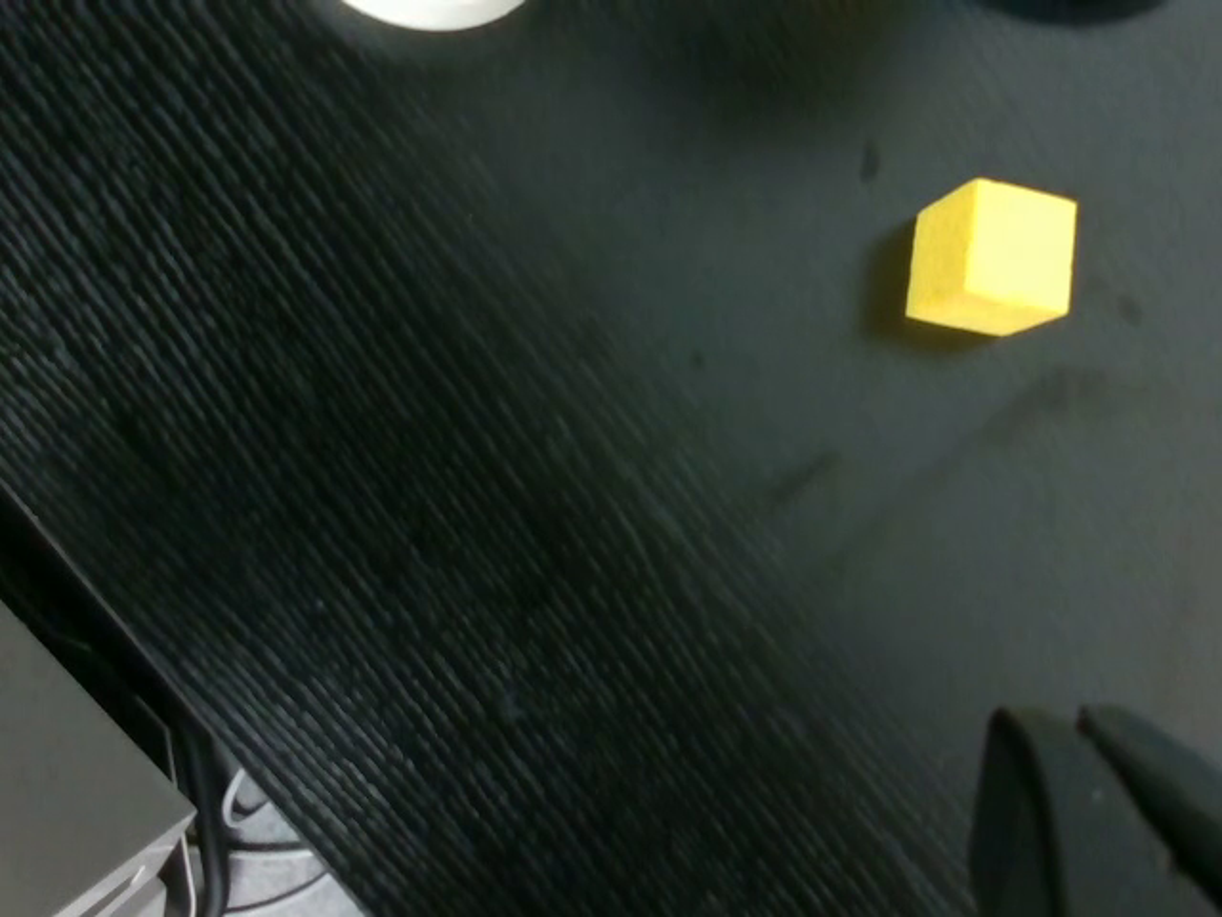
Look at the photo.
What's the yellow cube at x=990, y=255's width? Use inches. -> I'd estimate 1.9 in.
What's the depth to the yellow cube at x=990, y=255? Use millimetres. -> The depth is 340 mm.
